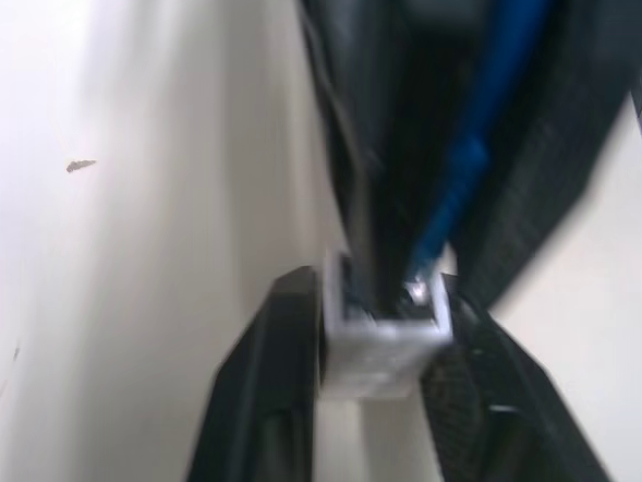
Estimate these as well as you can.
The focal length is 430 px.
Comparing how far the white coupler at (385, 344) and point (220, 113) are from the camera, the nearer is the white coupler at (385, 344).
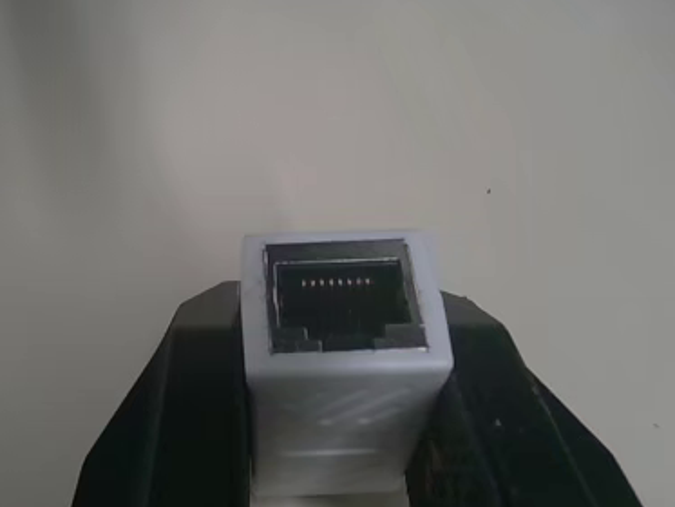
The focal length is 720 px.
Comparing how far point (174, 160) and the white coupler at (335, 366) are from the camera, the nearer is the white coupler at (335, 366).
